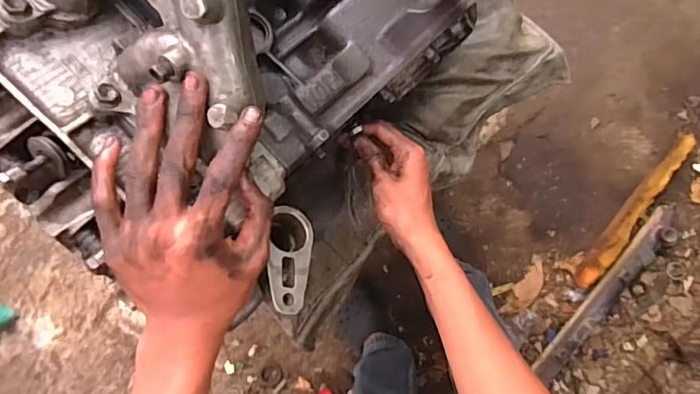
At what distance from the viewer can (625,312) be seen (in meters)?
1.10

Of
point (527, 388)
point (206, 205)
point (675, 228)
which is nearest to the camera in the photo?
point (206, 205)

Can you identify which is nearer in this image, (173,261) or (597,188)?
(173,261)

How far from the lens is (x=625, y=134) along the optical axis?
1.11m

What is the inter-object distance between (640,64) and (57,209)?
115.9 cm

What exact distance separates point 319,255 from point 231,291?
26.8 centimetres

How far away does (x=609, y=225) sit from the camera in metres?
1.10

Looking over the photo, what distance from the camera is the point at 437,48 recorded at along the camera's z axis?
1.510 feet

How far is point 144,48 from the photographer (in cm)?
31.9

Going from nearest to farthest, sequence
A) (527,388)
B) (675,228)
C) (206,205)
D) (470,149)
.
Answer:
(206,205), (527,388), (470,149), (675,228)

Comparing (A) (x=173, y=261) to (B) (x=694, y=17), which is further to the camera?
(B) (x=694, y=17)

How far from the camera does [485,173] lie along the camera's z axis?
3.752ft

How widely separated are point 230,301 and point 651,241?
1019 mm

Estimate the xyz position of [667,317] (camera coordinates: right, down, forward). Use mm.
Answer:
(687, 262, 1066)

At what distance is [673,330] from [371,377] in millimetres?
651

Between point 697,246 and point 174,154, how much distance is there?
116.8cm

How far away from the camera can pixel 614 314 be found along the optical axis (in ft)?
3.56

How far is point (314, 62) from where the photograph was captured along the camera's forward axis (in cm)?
43.8

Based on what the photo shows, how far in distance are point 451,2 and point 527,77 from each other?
26.7cm

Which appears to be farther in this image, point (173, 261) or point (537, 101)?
point (537, 101)

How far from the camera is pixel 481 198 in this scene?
3.765 ft

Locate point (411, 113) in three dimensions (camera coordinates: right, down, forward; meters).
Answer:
(0.073, -0.099, 0.600)

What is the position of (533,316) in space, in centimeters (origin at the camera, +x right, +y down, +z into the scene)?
(40.6, 26.3, 111.7)
